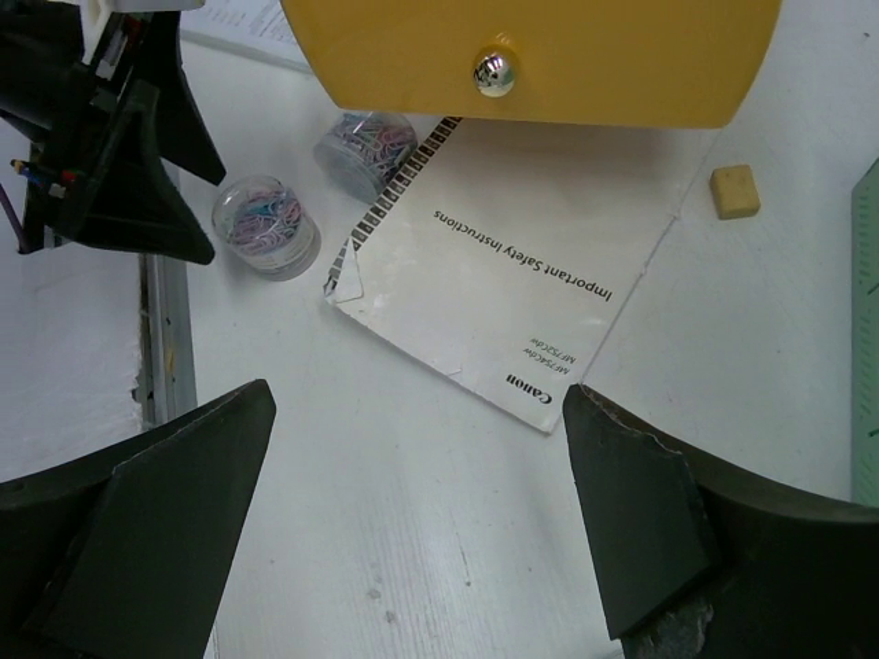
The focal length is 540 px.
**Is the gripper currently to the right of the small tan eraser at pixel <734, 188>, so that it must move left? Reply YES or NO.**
NO

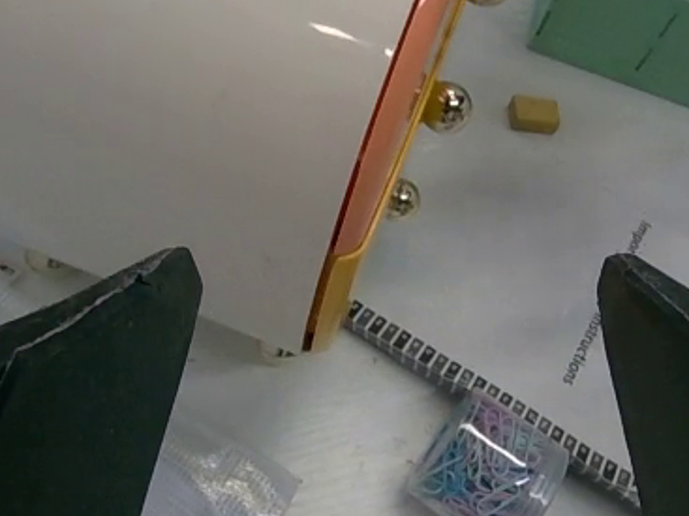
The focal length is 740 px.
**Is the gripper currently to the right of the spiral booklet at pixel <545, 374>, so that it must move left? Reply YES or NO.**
NO

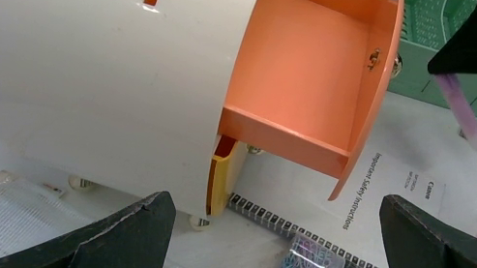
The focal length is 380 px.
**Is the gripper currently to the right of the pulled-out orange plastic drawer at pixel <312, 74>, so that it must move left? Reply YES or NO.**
NO

